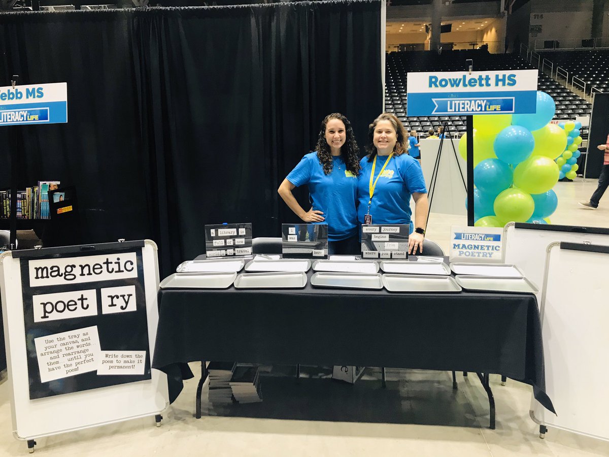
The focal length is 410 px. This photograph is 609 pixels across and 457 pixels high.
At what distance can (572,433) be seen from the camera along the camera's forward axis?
1736 mm

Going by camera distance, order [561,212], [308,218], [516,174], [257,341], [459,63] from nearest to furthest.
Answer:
1. [257,341]
2. [308,218]
3. [516,174]
4. [561,212]
5. [459,63]

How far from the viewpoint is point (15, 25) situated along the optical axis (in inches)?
116

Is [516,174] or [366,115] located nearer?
[366,115]

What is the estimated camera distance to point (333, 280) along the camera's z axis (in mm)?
1656

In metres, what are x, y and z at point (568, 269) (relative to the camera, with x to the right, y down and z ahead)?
(1.01, 0.16, 1.58)

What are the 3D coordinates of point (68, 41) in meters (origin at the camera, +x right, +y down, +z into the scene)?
(-1.70, -1.34, 2.97)

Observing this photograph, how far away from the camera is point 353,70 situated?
9.44ft

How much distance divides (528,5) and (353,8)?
631 inches

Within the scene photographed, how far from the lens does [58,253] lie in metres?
1.63

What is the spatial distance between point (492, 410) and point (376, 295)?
2.55 feet

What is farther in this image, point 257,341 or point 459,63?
point 459,63

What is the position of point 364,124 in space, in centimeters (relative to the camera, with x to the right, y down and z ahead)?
(42, -74, 292)

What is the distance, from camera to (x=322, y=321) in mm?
1595

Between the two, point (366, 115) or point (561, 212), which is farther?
point (561, 212)

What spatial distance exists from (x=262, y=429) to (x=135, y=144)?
226 centimetres

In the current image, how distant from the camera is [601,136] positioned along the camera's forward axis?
29.6 feet

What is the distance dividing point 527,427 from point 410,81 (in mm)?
1630

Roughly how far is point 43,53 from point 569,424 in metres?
3.83

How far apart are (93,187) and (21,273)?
171cm

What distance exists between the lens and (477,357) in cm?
155

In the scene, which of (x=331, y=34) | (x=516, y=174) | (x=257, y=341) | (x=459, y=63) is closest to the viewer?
(x=257, y=341)

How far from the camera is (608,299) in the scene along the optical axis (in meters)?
1.52
